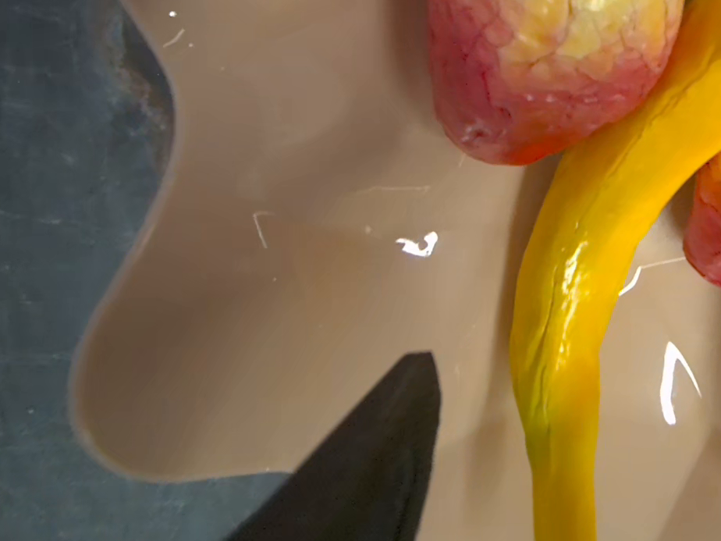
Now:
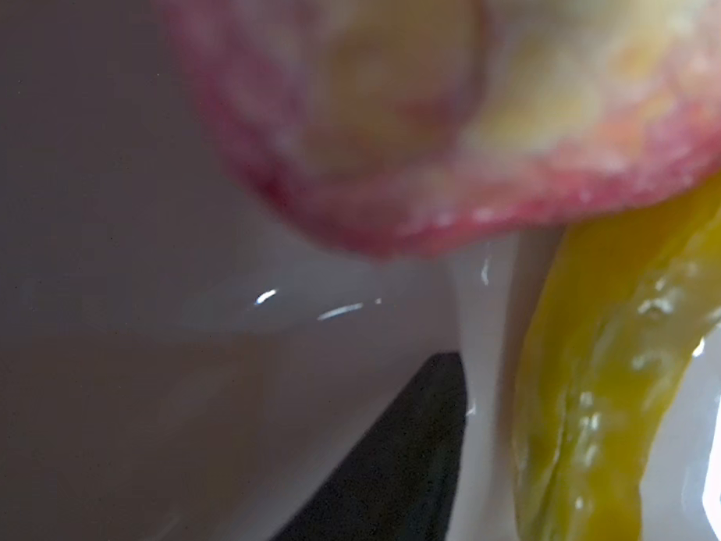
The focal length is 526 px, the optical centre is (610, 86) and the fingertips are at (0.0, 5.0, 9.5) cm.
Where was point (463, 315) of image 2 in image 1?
[480, 258]
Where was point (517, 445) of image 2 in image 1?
[516, 329]
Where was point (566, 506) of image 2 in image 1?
[553, 351]
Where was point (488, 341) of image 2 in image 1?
[492, 273]
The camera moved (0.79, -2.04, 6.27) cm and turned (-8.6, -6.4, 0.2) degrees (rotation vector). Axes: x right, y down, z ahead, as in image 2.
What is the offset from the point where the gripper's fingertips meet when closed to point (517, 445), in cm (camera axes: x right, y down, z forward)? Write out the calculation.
In image 1: (516, 329)
Lens distortion: small
With the camera's turn undone = (516, 329) rotated by (8.6, 6.4, -0.2) degrees = (580, 236)
Parallax in y = 236 - 445 = -209 px
Pixels from centre = 236 - 86 = 150 px
Depth = (focal length * move down - pixels from centre * move ahead) / parallax = (526 * (-2.04) - 150 * 6.27) / (-209) = (-1073.04 - 940.5) / (-209) = -2013.54 / (-209) = 9.6 cm
Right of the camera ~ -1.7 cm
Down from the camera ~ 6.2 cm
From the fingertips = (right, down, depth) - fingertips = (-1.7, 6.2, 9.6) - (0.0, 5.0, 9.5) = (-1.7, 1.2, 0.1) cm
Between the fingers? maybe
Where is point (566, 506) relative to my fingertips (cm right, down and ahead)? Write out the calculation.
In image 1: (553, 351)
Lens distortion: small
With the camera's turn undone = (553, 351) rotated by (8.6, 6.4, -0.2) degrees = (614, 257)
Parallax in y = 257 - 506 = -249 px
Pixels from centre = 257 - 86 = 171 px
Depth = (focal length * move down - pixels from centre * move ahead) / parallax = (526 * (-2.04) - 171 * 6.27) / (-249) = (-1073.04 - 1072.17) / (-249) = -2145.21 / (-249) = 8.6 cm
Right of the camera ~ -0.7 cm
Down from the camera ~ 6.4 cm
From the fingertips = (right, down, depth) - fingertips = (-0.7, 6.4, 8.6) - (0.0, 5.0, 9.5) = (-0.7, 1.4, -0.9) cm
Between the fingers? yes
